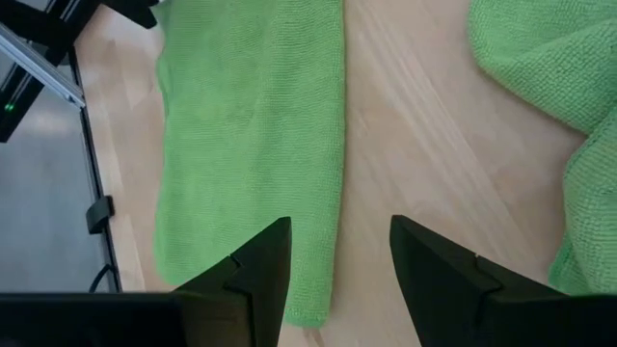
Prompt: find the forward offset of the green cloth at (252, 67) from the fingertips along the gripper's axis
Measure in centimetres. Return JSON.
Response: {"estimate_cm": 18.3}

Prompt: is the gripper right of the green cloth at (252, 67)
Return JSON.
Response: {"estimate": true}

